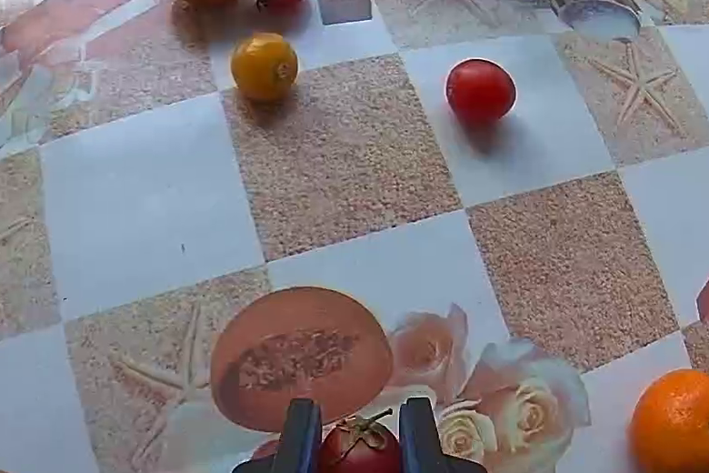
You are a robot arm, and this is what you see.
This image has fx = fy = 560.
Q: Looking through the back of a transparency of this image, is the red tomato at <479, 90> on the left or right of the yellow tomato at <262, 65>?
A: left
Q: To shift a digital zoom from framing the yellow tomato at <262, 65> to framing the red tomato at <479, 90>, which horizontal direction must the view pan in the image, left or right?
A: right
